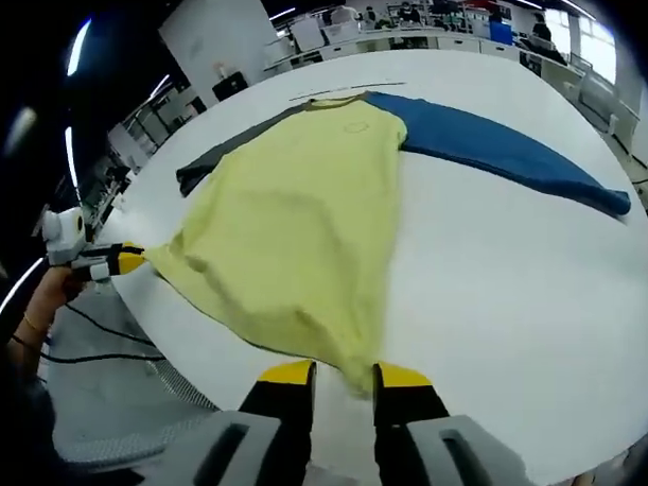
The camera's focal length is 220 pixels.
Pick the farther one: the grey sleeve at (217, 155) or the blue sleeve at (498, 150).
the grey sleeve

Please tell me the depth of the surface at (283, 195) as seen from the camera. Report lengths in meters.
0.238 meters

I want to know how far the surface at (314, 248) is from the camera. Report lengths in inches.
7.2 inches

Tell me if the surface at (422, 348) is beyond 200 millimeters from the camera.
no

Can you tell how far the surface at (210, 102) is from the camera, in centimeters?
235.2 centimeters

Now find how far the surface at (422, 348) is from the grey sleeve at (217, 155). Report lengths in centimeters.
48.2 centimeters

